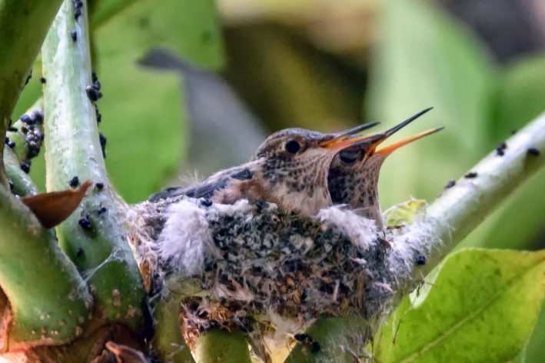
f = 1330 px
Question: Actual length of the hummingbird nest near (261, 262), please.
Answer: about 4.1 centimetres

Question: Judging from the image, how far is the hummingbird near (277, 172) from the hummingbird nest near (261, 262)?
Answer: about 3.3 centimetres

